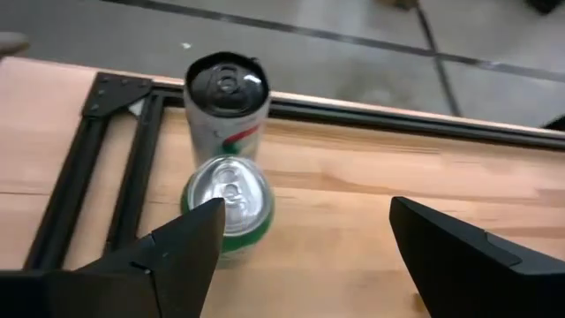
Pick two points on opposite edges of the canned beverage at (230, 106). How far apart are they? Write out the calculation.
Real size ~ 5.5 cm
Edge pixels: (186, 111), (269, 102)
Apparent size = sqrt((269 - 186)**2 + (111 - 102)**2) = 83 px
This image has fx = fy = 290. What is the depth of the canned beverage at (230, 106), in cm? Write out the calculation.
Distance = focal length * real size / apparent size = 290 * 5.5 / 83 = 19.2 cm
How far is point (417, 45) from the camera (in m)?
2.013
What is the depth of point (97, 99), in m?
0.313
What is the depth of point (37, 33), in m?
1.380
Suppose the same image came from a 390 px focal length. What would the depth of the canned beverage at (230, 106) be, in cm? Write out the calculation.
Distance = focal length * real size / apparent size = 390 * 5.5 / 83 = 25.8 cm
